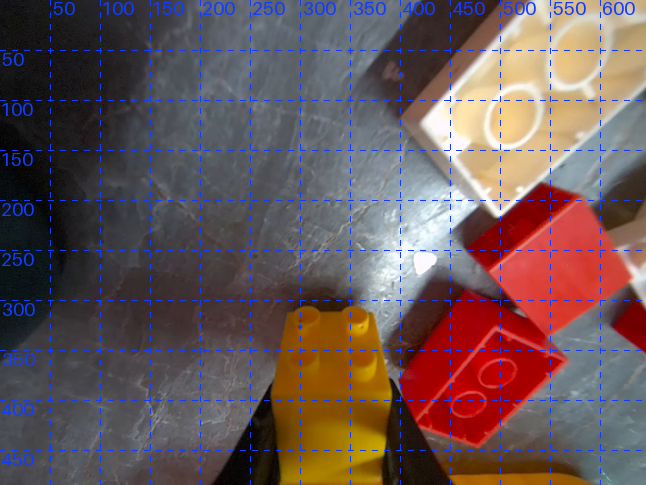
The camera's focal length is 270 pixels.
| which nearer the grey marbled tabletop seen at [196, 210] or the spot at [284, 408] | the spot at [284, 408] |
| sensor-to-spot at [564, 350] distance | 117 mm |
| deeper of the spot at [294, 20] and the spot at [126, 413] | the spot at [126, 413] |
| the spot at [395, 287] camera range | 104 mm |
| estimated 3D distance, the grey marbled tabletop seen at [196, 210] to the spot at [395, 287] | 76 mm |
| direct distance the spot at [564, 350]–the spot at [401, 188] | 105 mm |
